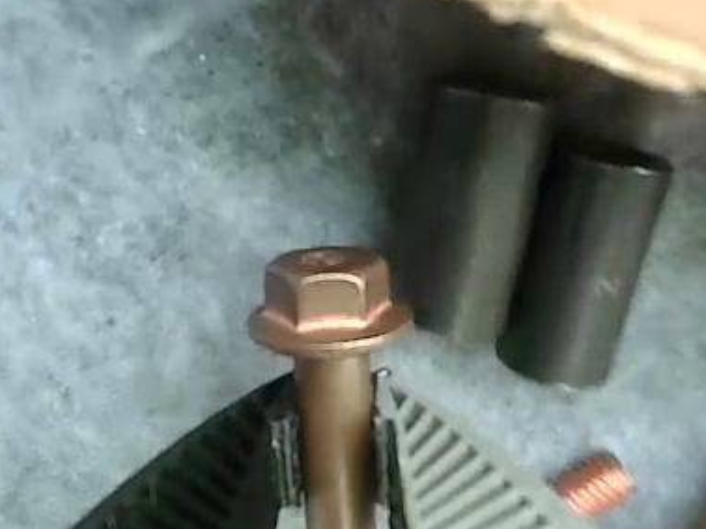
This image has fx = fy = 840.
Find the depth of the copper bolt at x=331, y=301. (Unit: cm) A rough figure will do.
11 cm
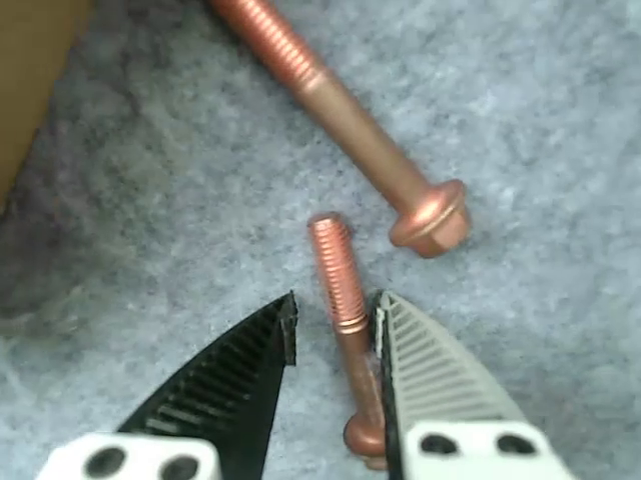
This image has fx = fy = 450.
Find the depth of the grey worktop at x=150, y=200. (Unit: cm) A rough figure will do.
11 cm
